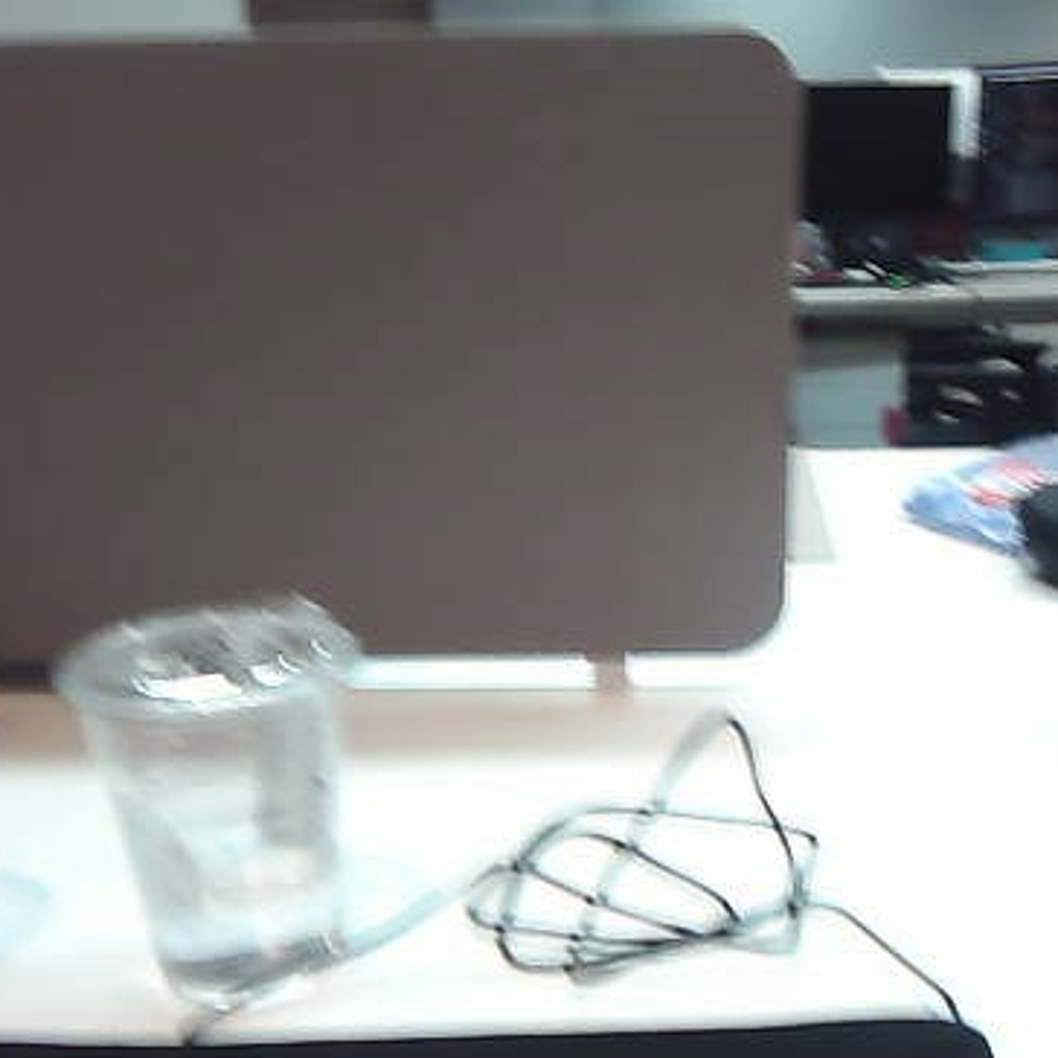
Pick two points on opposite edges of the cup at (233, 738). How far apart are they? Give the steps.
Real size ≈ 13.5 cm
Opposite edges: (186, 610), (315, 959)
Apparent size = √((315 − 186)² + (959 − 610)²) = 372 px
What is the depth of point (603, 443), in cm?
69.8
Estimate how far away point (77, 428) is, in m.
0.70
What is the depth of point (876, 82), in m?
3.80
